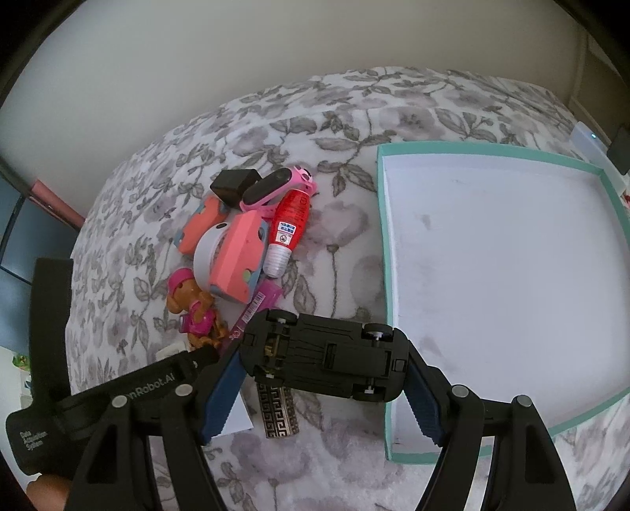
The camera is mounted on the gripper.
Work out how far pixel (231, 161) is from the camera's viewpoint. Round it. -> Approximately 0.28 meters.
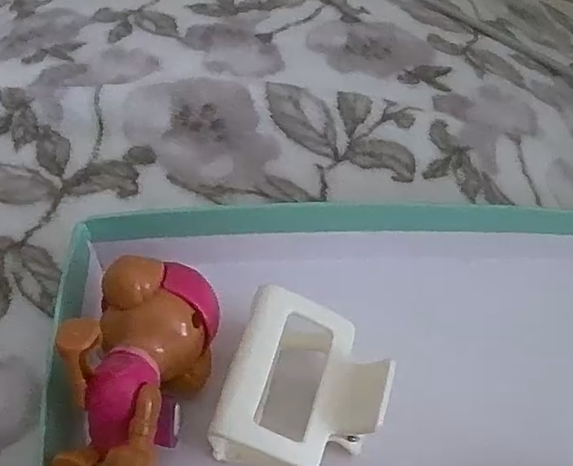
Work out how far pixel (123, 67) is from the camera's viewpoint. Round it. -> Approximately 0.27 meters.
